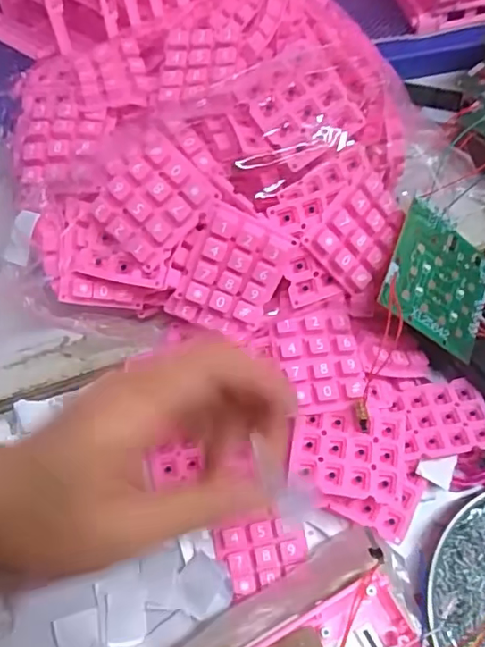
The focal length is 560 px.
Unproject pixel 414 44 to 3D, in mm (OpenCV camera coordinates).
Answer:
(142, -228, 470)

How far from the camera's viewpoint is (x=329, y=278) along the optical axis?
1.079 ft

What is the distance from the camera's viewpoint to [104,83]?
345mm

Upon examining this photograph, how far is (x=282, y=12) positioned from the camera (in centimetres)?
34.5

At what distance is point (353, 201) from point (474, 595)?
0.218 metres

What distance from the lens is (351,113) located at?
1.016 ft

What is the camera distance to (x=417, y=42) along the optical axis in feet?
1.539

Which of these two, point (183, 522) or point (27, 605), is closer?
point (183, 522)

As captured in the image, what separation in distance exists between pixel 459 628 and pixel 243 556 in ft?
0.383

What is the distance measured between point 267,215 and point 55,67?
174 millimetres

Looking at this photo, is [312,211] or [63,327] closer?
[312,211]

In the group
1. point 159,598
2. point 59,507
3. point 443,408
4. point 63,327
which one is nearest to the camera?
point 59,507

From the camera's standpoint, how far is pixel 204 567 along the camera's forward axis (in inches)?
11.65

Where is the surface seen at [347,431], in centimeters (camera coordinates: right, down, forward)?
(5.8, 5.9, 30.3)

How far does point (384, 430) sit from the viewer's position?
30.3 cm

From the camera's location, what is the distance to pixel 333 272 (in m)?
0.322

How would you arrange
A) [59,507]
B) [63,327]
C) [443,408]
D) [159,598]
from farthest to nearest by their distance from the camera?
[63,327] > [443,408] > [159,598] > [59,507]

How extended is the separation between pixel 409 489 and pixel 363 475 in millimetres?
33

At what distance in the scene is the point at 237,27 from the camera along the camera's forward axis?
1.139ft

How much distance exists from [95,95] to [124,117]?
0.070 feet

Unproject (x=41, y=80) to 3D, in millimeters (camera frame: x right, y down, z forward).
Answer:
(-125, -150, 362)

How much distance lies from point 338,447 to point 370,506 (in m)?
0.037

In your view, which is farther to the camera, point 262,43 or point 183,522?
point 262,43
